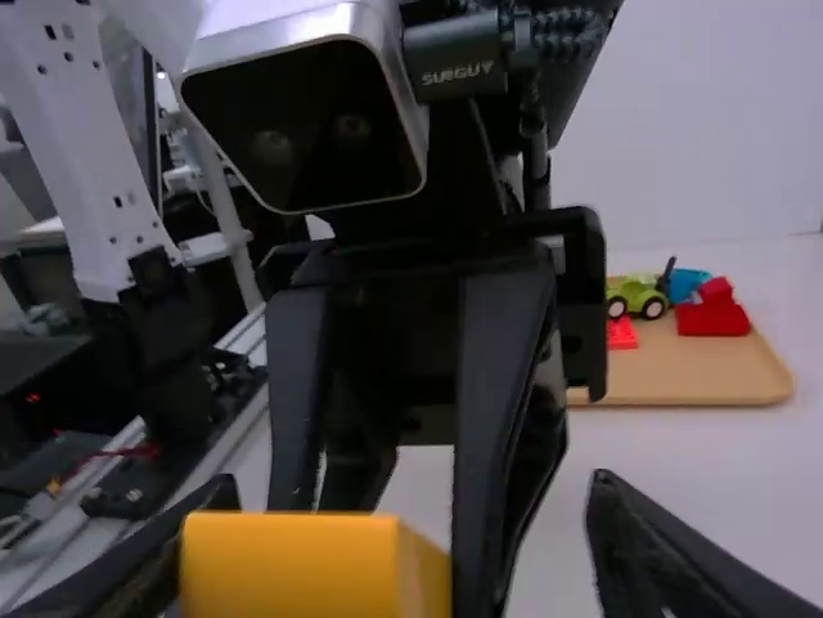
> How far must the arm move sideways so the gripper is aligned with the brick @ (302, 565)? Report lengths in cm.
1.5 cm left
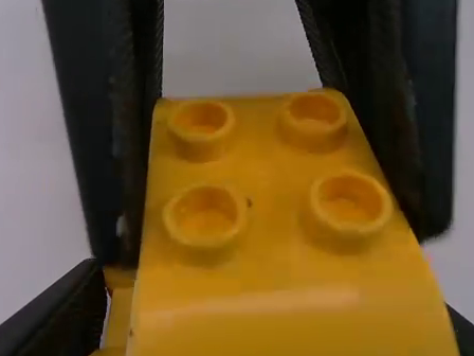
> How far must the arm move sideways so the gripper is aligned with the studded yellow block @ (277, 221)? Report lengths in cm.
0.5 cm right
